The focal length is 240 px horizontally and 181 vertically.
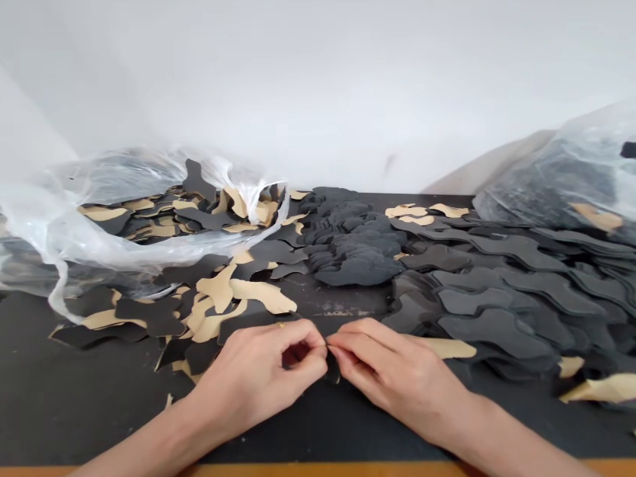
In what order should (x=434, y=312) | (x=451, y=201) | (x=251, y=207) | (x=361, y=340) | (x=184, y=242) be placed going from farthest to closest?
(x=451, y=201), (x=251, y=207), (x=184, y=242), (x=434, y=312), (x=361, y=340)

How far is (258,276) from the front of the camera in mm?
358

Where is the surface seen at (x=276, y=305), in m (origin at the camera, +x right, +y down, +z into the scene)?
(-0.053, 0.112, 0.308)

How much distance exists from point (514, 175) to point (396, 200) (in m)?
0.220

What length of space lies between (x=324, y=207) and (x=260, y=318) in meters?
0.265

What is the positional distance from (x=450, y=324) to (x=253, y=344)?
0.202m

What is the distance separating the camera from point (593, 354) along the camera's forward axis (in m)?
0.244

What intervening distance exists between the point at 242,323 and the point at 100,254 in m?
0.179

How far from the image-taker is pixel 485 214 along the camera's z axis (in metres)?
0.500

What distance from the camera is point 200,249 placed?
33.9cm

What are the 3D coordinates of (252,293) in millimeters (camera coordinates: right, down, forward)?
(-86, 95, 317)

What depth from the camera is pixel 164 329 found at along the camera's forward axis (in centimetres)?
26.9

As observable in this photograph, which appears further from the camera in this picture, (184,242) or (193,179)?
(193,179)

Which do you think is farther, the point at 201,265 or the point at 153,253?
the point at 201,265

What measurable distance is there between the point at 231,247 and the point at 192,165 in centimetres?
18.8

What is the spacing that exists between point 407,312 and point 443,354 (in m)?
0.061

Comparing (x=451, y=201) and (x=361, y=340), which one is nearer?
(x=361, y=340)

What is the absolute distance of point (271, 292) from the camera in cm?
32.1

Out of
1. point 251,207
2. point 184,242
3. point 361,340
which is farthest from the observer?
point 251,207

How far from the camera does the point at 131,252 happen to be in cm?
26.6

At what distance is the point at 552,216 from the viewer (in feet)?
1.265

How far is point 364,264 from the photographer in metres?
0.325

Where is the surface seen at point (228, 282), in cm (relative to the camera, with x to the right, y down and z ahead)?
(-11.6, 7.6, 31.3)
